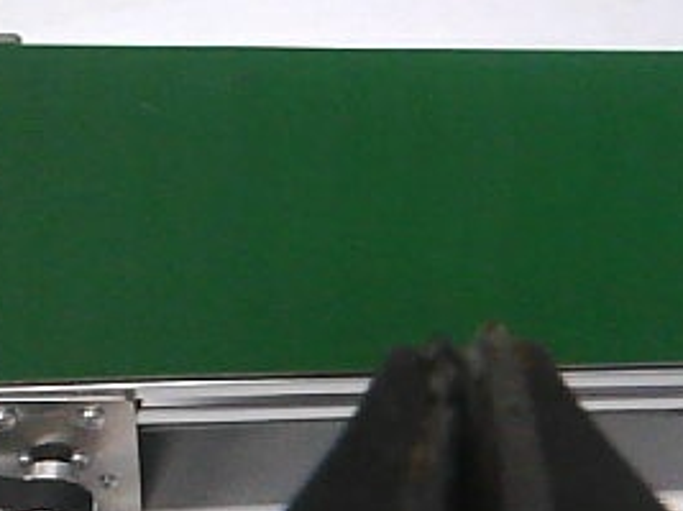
**Question:** What's the distance from my viewpoint to the spot at pixel <507, 300>? In mm, please. Spell it out.
**Answer:** Three hundred ninety-five millimetres

**Question:** please estimate depth for the spot at pixel <211, 440>
In mm, please. Spell it out.
**Answer:** Four hundred forty-two millimetres

**Question:** What's the z-distance of the spot at pixel <679, 328> from the camera? In mm, please. Spell it out.
**Answer:** Three hundred eighty-nine millimetres

